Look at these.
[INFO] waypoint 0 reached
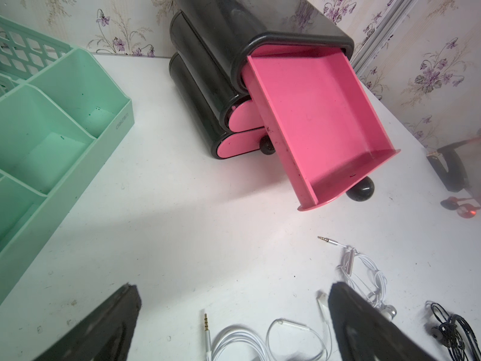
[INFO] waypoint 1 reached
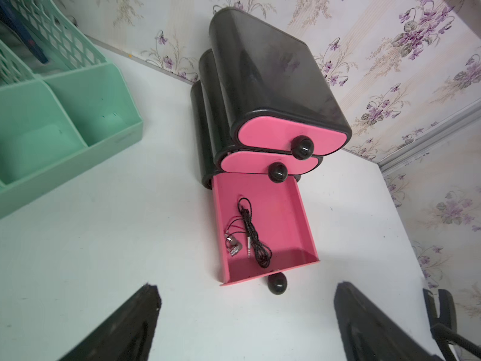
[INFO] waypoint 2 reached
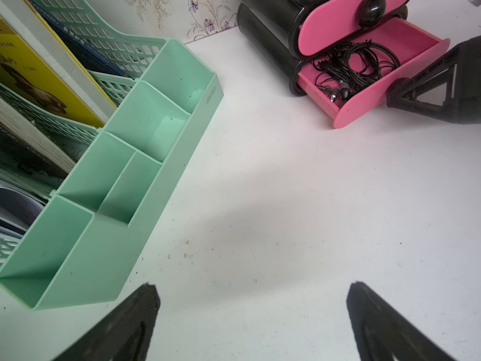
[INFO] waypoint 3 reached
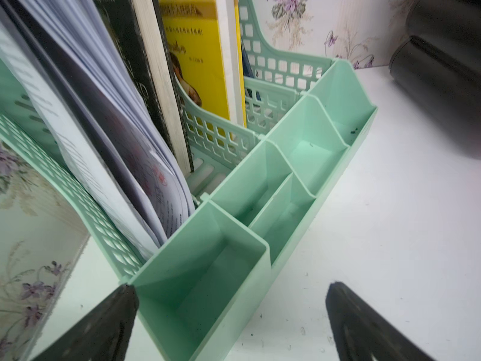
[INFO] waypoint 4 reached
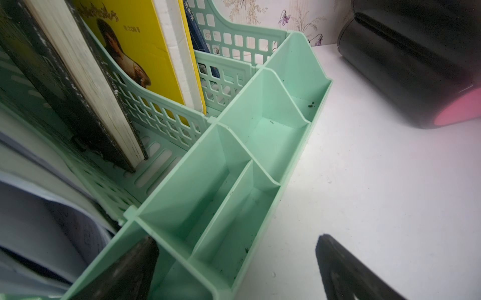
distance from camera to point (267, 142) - 8 in
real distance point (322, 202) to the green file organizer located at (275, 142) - 3 in
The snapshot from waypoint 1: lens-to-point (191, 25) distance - 16 in
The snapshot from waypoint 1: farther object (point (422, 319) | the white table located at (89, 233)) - Point (422, 319)
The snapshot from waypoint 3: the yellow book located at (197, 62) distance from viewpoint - 10 in
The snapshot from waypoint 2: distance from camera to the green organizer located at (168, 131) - 12 in
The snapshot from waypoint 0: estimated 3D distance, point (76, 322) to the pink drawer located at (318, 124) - 13 in
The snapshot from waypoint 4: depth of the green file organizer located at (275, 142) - 8 in
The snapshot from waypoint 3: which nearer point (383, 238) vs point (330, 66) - Point (383, 238)
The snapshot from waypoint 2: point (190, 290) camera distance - 9 in
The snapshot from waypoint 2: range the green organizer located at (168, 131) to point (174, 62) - 4 in
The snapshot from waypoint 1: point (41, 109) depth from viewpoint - 10 in
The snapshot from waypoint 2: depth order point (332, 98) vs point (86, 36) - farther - Point (86, 36)
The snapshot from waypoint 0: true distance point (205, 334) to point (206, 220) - 5 in
